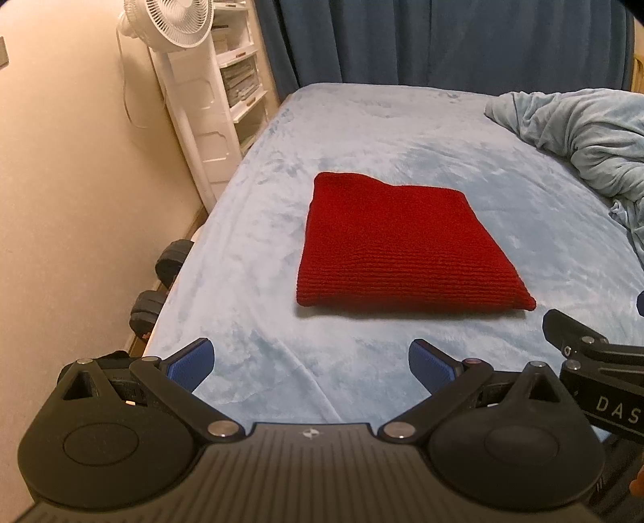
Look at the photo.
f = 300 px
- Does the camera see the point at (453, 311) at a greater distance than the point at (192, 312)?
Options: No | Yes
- No
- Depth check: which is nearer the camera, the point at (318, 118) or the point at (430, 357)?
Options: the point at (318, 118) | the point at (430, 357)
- the point at (430, 357)
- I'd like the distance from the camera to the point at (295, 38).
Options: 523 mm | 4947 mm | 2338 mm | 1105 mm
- 1105 mm
